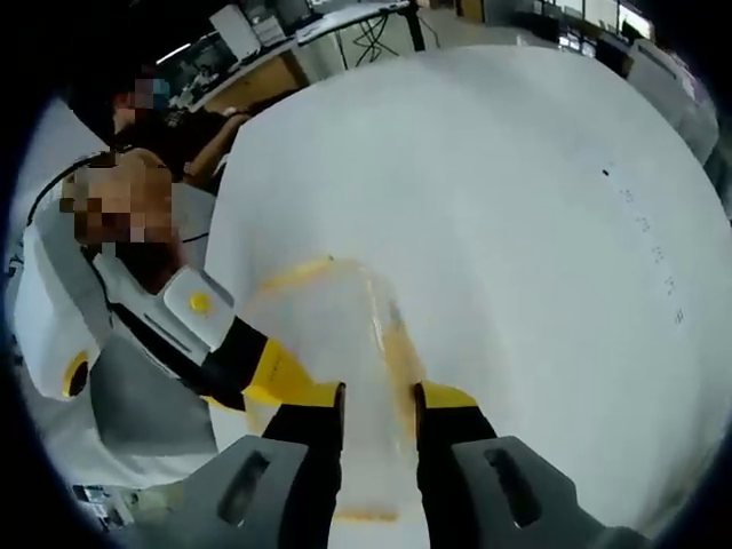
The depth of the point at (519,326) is 176mm.
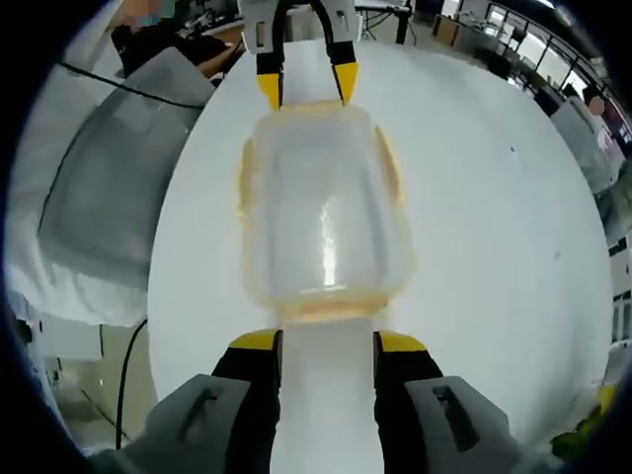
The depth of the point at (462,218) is 205mm.
